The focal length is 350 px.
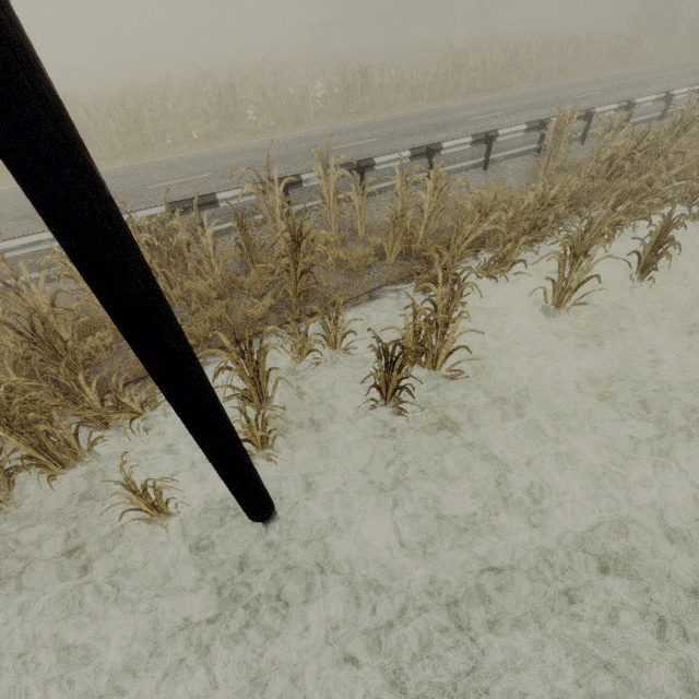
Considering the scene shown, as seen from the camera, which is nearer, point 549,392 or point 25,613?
point 25,613

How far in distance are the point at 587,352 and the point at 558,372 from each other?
0.78m

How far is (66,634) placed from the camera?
3.34 metres

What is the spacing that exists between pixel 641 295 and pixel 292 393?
6976 millimetres

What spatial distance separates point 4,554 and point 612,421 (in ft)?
25.1

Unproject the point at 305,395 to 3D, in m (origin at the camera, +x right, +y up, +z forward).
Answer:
(-0.68, -0.71, 5.34)

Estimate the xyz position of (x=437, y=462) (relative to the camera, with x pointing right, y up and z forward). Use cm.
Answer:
(113, -145, 448)

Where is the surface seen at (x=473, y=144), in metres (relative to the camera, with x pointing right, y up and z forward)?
(3.44, 5.69, 9.70)

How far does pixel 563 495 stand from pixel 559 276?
328 centimetres

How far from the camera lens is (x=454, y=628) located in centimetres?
327

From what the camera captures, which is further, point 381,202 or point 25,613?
point 381,202

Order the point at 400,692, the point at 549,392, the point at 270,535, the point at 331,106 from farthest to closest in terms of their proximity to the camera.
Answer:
1. the point at 331,106
2. the point at 549,392
3. the point at 270,535
4. the point at 400,692

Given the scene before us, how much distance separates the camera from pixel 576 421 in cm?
489

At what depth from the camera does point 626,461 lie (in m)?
4.42

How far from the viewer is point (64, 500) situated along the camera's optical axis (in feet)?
14.0

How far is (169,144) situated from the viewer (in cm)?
1385

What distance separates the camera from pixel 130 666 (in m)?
3.16

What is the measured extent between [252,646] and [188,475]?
2030 millimetres

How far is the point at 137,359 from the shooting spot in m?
5.32

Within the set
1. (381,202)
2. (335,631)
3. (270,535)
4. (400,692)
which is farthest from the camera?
(381,202)

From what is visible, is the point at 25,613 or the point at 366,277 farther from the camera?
the point at 366,277

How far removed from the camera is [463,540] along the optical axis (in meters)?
3.81
